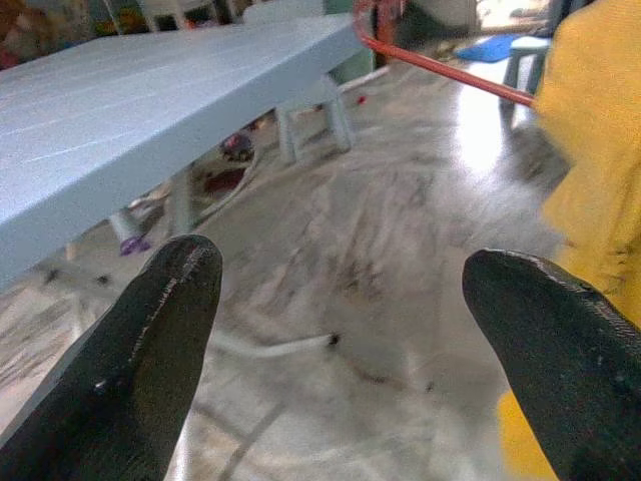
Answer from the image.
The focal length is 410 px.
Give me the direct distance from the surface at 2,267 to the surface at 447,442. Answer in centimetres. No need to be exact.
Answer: About 81 centimeters
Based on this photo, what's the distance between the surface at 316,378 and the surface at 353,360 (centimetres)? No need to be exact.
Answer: About 10 centimeters
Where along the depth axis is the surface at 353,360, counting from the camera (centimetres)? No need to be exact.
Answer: About 100 centimeters
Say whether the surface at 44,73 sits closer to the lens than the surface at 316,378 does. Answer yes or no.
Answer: Yes
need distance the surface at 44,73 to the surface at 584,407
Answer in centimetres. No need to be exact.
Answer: About 94 centimeters
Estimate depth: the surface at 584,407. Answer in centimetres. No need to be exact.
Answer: About 6 centimeters
